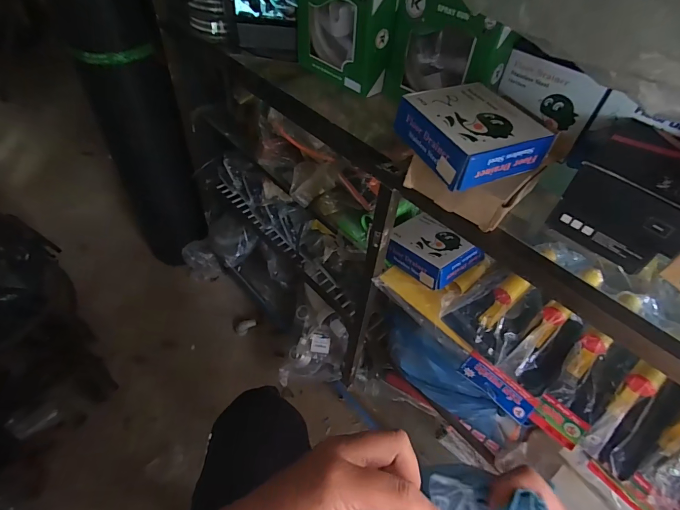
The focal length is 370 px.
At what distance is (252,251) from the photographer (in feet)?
4.163

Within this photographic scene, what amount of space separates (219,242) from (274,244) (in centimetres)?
30.1

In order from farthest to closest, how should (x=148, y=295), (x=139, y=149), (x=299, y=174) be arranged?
(x=148, y=295)
(x=139, y=149)
(x=299, y=174)

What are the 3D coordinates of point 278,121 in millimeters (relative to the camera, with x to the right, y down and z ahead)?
(-123, -270, 725)

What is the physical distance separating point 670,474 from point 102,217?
6.171 ft

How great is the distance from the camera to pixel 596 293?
387 mm

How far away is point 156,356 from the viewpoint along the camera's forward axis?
4.155ft

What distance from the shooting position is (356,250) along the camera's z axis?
73.9 cm

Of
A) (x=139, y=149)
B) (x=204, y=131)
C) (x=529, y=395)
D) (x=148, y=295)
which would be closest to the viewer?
(x=529, y=395)

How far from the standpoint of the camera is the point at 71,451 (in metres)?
1.056

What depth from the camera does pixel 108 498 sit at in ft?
3.079

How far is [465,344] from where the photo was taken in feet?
1.985

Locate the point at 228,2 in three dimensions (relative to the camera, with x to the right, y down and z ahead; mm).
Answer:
(-220, -499, 700)

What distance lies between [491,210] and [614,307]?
0.158 m

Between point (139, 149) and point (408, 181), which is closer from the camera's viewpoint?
point (408, 181)

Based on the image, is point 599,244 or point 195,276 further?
point 195,276

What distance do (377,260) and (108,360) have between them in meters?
1.044

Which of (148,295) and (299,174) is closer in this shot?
(299,174)

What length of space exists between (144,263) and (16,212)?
0.496m

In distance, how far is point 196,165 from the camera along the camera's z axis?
1.139 m

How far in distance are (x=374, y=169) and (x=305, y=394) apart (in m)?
0.931

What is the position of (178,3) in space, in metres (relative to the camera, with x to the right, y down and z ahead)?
(-0.374, -0.582, 0.823)

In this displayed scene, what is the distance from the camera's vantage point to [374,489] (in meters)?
0.239
